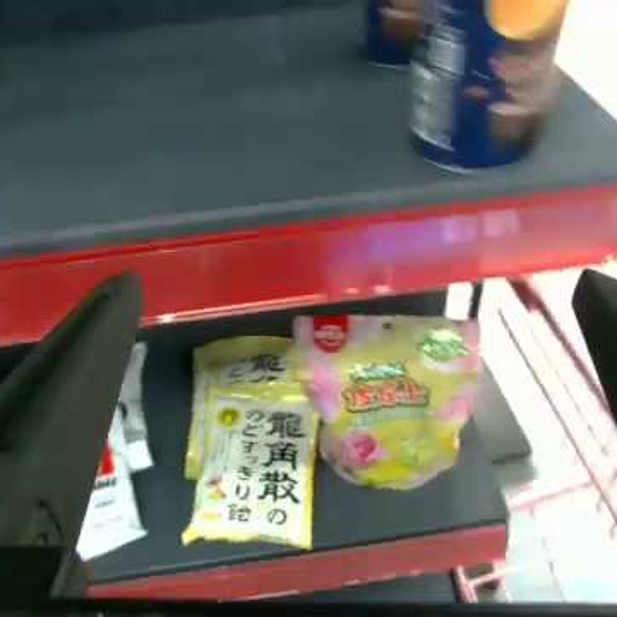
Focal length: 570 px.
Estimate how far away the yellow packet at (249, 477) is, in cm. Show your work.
Physical size ≈ 15.3 cm
Opposite edges: (246, 540), (253, 399)
Size in the image = √((253 - 246)² + (540 - 399)²) = 141 px
Distance = focal length · physical size / size in the image = 570 · 15.3 / 141 = 61.9 cm
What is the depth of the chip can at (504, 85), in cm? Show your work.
Physical size ≈ 6.4 cm
Opposite edges: (412, 85), (556, 85)
Size in the image = 556 - 412 = 144 px
Distance = focal length · physical size / size in the image = 570 · 6.4 / 144 = 25.3 cm
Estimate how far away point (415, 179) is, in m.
0.276
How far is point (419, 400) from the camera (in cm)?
52.7
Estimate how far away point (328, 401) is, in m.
0.540
